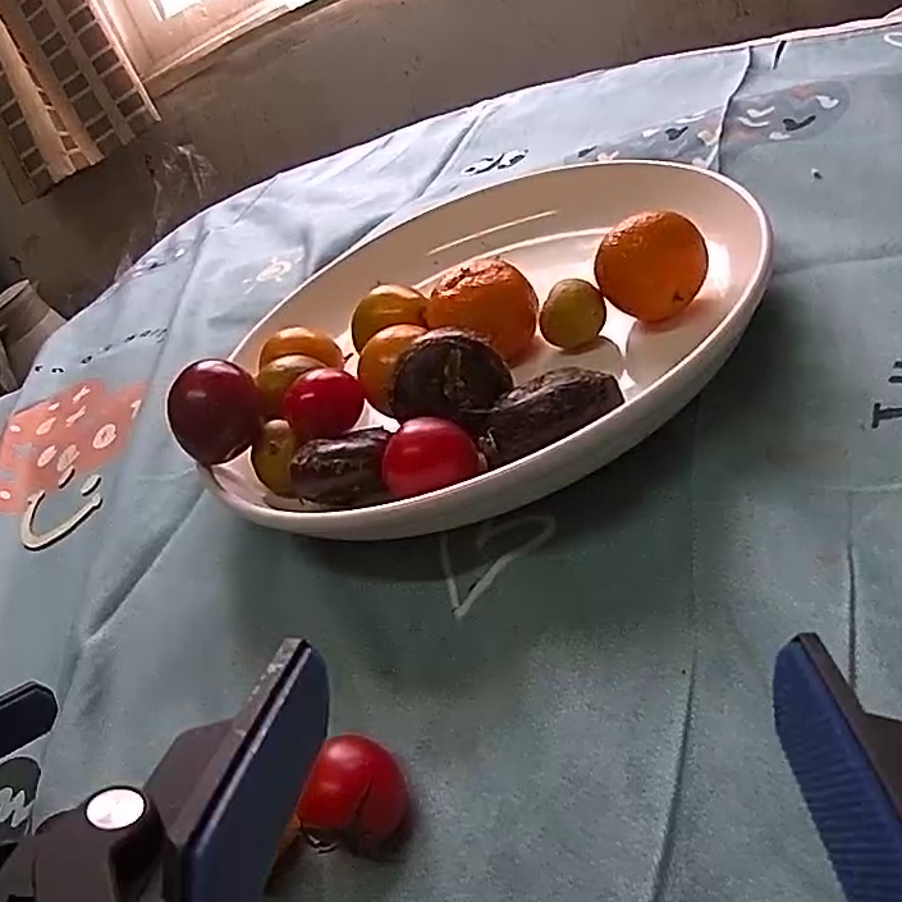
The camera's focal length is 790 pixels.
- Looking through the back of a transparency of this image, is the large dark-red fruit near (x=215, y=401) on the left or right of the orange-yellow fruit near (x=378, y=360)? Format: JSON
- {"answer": "right"}
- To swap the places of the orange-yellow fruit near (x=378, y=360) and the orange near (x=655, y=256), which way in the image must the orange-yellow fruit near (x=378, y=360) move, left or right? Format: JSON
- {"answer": "right"}
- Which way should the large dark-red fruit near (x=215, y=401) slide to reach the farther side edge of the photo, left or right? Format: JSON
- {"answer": "right"}
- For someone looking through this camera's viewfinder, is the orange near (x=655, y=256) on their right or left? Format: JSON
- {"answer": "right"}
